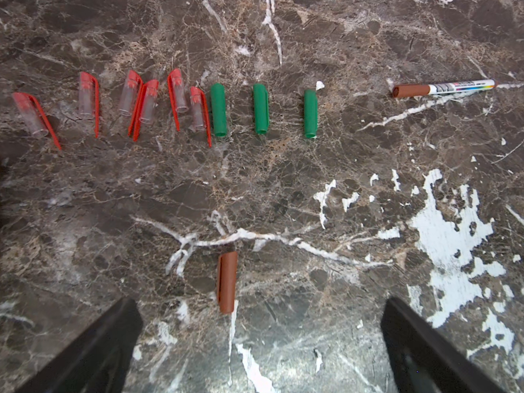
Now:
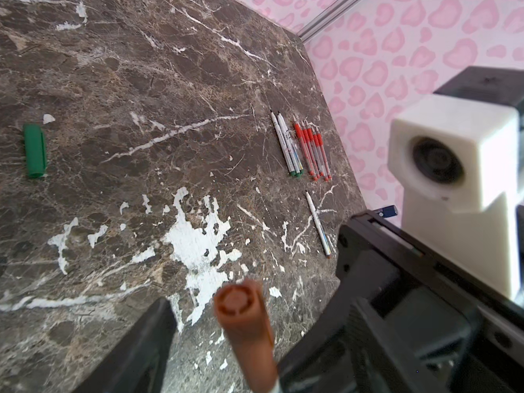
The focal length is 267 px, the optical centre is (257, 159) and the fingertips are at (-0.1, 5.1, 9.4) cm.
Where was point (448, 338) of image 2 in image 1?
out of view
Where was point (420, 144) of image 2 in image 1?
out of view
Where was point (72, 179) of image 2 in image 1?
[334, 143]
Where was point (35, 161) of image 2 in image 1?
[310, 122]
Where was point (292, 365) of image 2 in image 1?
out of view
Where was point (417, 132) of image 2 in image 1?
out of view
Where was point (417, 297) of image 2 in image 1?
out of view
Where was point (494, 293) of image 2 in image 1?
out of view
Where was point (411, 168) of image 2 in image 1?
out of view
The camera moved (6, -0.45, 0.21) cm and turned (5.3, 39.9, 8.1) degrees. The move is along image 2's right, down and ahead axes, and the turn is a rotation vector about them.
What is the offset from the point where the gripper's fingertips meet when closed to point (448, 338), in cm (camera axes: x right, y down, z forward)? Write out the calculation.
Match in image 1: out of view, so can't triangulate
Estimated depth ≈ 10.2 cm
Right of the camera ≈ 7.3 cm
Down from the camera ≈ 6.4 cm
From the fingertips = (right, down, depth) - fingertips = (7.3, 6.4, 10.2) - (-0.1, 5.1, 9.4) = (7.4, 1.3, 0.8) cm
If I closed now, would that point be between the fingertips? no
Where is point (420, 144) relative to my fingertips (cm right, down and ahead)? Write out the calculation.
Match in image 1: out of view, so can't triangulate
Estimated depth ≈ 10.3 cm
Right of the camera = (x - centre x) · depth / focal length = (420 - 257) · 10.3 / 267 = 6.3 cm
Down from the camera = (y - centre y) · depth / focal length = (144 - 159) · 10.3 / 267 = -0.6 cm
From the fingertips = (right, down, depth) - fingertips = (6.3, -0.6, 10.3) - (-0.1, 5.1, 9.4) = (6.4, -5.7, 0.9) cm
If I closed now, would that point be between the fingertips? no
